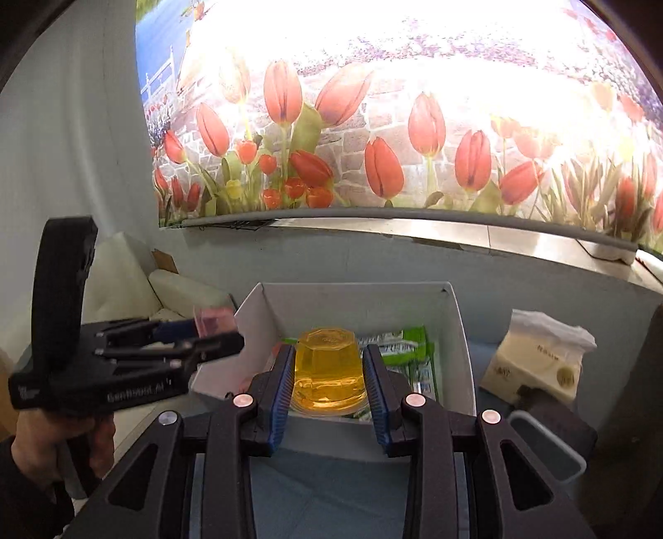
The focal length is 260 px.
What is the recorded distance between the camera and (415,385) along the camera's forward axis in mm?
303

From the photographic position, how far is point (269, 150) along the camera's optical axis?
0.424m

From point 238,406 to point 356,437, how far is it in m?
0.172

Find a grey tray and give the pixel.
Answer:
[551,444]

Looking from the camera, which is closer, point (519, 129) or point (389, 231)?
point (519, 129)

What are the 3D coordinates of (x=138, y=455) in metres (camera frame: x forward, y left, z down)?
(0.043, 0.050, 0.045)

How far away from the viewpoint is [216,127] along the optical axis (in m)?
0.429

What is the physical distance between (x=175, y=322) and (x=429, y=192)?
37.8cm

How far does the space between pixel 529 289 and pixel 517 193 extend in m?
0.169

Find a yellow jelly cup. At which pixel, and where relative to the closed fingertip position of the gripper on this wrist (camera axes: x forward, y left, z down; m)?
(330, 373), offset (-0.005, -0.001, 0.008)

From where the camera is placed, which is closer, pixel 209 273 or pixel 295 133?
pixel 295 133

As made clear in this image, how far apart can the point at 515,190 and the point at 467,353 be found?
10.54 inches

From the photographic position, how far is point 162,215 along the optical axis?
0.673 m

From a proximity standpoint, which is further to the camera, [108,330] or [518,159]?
[518,159]

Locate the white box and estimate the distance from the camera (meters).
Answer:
[460,332], 0.247 meters

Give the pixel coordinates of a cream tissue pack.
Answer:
(539, 365)

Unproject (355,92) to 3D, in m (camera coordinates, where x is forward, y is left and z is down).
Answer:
(0.303, -0.044, -0.292)

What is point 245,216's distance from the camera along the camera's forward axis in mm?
526

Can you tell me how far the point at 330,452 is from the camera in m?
0.243

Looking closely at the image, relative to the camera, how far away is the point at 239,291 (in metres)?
0.809

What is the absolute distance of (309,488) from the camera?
22.8 cm
